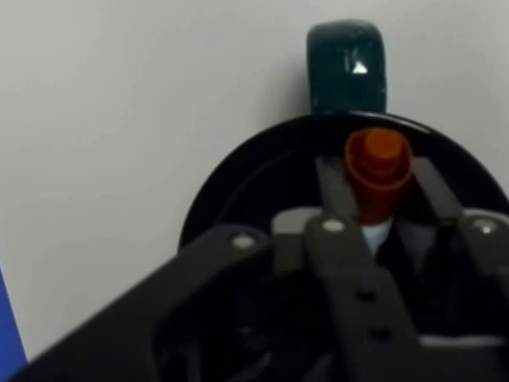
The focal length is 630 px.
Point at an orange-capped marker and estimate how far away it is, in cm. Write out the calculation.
Position in the image: (375, 149)
Opposite edges: (369, 128), (394, 215)
Apparent size = √((394 - 369)² + (215 - 128)²) = 91 px
Actual size ≈ 2.3 cm
Distance = focal length × actual size / apparent size = 630 × 2.3 / 91 = 15.9 cm
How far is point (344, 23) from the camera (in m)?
0.203
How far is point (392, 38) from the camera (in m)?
0.270
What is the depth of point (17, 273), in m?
0.290
